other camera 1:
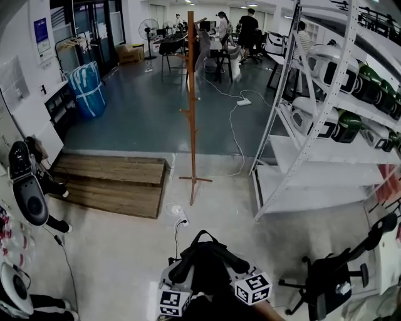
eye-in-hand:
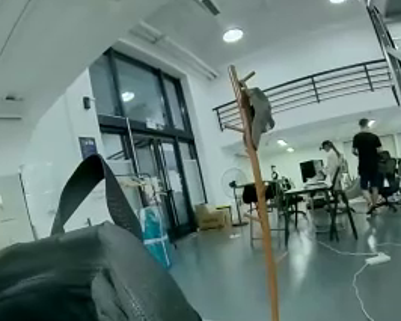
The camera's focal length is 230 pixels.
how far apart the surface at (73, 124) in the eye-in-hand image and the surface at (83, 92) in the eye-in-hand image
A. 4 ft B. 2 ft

B

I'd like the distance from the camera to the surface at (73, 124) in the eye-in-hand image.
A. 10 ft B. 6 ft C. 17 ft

A

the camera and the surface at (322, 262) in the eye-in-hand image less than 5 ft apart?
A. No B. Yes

A

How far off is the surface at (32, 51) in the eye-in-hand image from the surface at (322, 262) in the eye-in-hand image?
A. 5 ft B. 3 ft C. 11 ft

C

